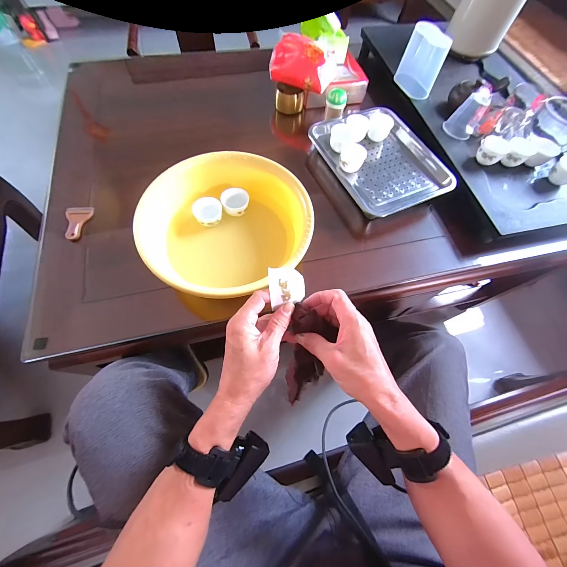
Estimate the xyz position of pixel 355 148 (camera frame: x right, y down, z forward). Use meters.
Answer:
(0.155, -0.289, 0.556)

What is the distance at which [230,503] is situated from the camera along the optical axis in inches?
13.43

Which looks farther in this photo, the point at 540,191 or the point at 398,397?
the point at 540,191

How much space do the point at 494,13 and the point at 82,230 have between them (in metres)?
1.186

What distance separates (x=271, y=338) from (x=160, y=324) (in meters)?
0.431

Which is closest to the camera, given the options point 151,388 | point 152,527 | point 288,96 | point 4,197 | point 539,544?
point 152,527

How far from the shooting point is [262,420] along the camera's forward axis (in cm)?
78.2

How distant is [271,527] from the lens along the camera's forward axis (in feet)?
1.151

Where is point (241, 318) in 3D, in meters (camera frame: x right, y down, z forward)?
(-0.048, 0.040, 0.297)

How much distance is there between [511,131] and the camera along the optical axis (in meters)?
0.614

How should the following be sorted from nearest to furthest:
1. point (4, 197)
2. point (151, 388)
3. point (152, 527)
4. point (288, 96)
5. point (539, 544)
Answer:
1. point (152, 527)
2. point (151, 388)
3. point (539, 544)
4. point (288, 96)
5. point (4, 197)

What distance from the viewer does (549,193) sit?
0.569m

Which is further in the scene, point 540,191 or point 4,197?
point 4,197

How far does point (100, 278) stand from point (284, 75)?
0.648 meters

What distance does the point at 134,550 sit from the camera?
0.237 meters

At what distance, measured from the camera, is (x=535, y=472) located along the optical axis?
47.7cm

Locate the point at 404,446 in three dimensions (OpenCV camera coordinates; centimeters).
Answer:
(12.9, 17.4, 27.9)

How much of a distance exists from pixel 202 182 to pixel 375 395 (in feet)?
1.569

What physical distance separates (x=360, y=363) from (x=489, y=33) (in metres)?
1.049

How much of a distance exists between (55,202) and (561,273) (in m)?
1.655

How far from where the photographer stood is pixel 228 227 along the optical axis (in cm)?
52.5

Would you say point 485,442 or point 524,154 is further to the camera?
point 524,154

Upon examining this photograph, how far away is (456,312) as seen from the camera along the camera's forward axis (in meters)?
1.044
